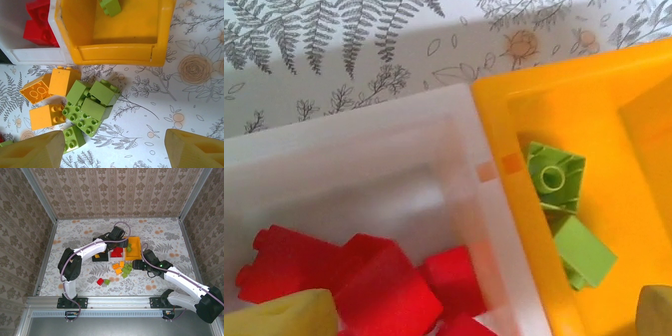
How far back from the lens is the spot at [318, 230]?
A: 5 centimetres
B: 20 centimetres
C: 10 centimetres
B
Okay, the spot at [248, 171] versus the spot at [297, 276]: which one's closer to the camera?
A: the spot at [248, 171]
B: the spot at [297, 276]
A
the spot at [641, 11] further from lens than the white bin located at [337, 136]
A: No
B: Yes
B
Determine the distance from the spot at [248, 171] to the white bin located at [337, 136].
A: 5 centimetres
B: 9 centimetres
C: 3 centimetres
C
